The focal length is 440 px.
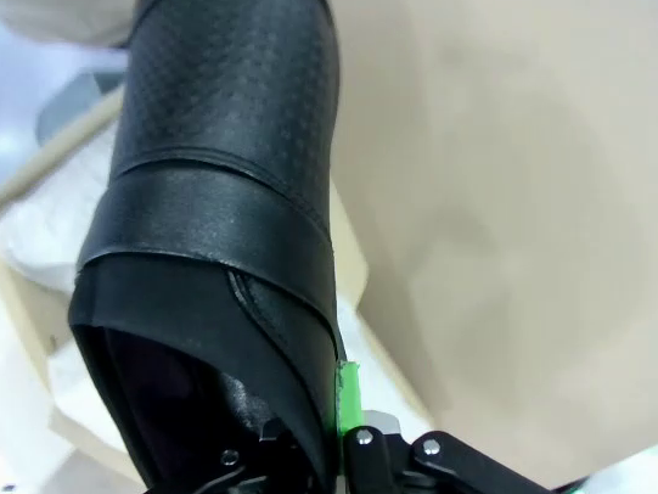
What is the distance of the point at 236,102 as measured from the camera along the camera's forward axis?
9.9cm

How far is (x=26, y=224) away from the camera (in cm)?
32.0

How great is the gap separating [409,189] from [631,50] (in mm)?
258

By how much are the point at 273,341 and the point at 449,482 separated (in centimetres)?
5.0

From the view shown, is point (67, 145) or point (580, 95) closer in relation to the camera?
point (67, 145)

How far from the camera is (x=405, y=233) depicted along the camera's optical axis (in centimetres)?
39.0

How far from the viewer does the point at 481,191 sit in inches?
14.57

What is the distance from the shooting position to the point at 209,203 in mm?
89

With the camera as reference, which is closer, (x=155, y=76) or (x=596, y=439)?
(x=155, y=76)

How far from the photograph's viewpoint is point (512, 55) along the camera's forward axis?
338mm

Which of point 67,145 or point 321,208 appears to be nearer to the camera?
point 321,208

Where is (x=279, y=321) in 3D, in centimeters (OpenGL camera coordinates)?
(-1.0, -1.5, -9.0)

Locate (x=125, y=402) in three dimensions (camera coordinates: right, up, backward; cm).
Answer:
(-5.5, -4.1, -10.5)

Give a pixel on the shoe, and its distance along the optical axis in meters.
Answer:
[221, 183], 0.092 meters

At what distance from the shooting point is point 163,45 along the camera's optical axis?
10.5 cm

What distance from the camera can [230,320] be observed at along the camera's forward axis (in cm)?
8.4

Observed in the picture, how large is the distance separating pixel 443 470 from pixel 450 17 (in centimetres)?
36.3

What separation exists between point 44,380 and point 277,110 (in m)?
0.406
